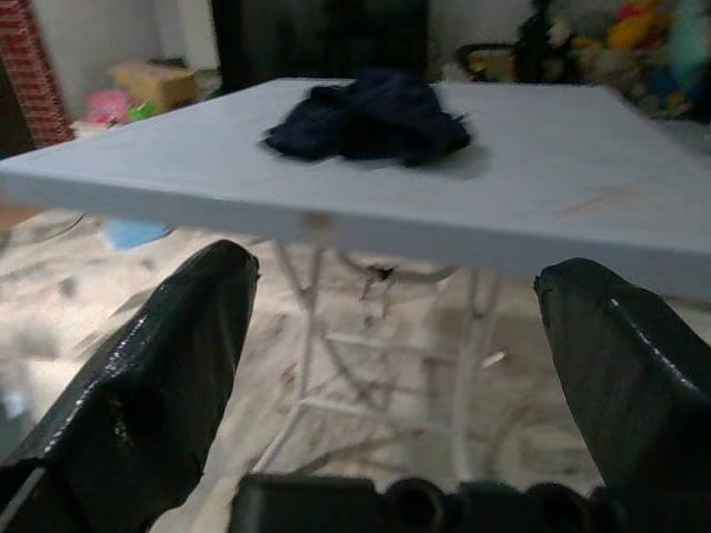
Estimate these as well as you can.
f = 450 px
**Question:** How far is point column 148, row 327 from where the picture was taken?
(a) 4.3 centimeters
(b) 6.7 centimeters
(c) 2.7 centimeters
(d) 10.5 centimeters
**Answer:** (b)

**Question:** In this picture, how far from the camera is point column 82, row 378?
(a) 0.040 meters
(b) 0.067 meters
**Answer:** (b)

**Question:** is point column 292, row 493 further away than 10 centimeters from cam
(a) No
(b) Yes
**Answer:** (a)

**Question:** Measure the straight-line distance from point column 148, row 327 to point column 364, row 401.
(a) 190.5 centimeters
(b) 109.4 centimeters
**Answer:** (b)

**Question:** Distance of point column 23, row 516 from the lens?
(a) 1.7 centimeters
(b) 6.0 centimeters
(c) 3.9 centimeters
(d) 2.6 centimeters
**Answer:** (b)

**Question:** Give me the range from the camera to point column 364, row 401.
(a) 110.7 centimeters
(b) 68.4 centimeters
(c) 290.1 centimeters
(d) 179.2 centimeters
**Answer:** (a)

